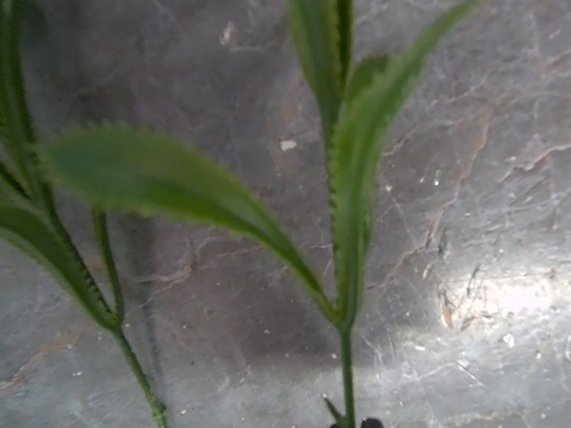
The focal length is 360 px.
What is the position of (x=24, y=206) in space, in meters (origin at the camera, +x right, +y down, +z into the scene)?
(-0.068, -0.001, 0.111)

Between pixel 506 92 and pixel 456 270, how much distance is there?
0.155 ft

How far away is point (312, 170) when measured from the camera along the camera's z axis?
99mm

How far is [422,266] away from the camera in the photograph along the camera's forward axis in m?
0.099

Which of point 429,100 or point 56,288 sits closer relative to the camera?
point 429,100

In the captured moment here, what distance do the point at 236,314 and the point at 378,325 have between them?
1.76 inches

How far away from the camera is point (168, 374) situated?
124 mm

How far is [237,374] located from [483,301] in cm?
8.2

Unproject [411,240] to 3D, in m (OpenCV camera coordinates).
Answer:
(0.037, 0.007, 0.098)

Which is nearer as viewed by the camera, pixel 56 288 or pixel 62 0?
pixel 62 0

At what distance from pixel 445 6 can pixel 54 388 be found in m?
0.162

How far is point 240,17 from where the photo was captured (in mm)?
94

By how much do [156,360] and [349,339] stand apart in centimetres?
6.4

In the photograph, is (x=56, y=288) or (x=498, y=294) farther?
(x=56, y=288)

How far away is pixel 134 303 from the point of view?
4.71 inches

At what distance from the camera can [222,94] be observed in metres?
0.100

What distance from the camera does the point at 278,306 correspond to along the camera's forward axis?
0.363 ft

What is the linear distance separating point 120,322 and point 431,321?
9.6 cm

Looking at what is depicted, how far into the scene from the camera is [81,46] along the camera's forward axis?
0.104m

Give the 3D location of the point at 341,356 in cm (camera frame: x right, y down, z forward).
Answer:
(1.8, 4.2, 10.8)

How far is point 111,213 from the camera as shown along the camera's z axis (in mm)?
113
